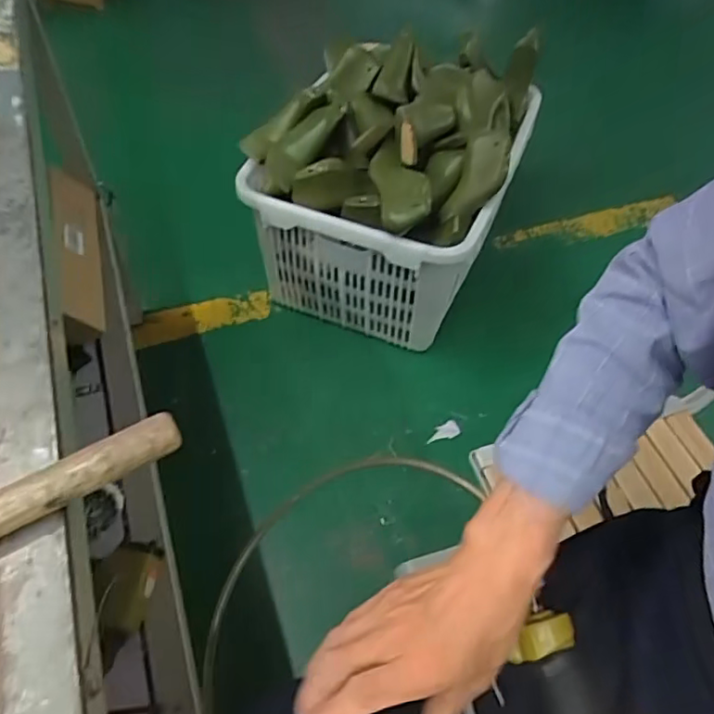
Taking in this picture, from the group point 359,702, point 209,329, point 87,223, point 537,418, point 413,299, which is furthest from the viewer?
point 209,329

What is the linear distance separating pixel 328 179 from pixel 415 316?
12.28 inches

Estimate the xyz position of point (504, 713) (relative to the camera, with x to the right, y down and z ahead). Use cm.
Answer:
(10.4, 25.1, 42.7)

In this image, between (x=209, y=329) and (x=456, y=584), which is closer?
(x=456, y=584)

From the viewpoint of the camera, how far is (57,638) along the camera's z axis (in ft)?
0.965

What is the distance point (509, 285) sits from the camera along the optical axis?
153.1cm

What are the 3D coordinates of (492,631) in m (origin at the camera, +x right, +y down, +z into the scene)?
(0.082, 0.164, 0.364)

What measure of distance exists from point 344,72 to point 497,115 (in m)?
0.303

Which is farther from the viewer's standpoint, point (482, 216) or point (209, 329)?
point (209, 329)

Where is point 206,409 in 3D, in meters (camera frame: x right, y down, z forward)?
(-0.324, 0.112, 1.303)

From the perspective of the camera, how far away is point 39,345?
397mm

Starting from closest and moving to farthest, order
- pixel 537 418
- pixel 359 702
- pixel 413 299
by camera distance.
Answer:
pixel 359 702, pixel 537 418, pixel 413 299

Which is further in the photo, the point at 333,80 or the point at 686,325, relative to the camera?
the point at 333,80

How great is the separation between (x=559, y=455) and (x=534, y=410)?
37 mm

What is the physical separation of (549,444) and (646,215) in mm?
1455

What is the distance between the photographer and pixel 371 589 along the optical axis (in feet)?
3.515

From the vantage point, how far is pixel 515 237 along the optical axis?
1480mm

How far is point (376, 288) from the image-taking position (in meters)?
1.185

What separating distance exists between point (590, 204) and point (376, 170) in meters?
0.769

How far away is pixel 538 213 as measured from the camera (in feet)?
4.896

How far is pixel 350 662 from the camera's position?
0.357m

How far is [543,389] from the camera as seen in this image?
40.6 centimetres

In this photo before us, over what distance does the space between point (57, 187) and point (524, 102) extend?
34.46 inches
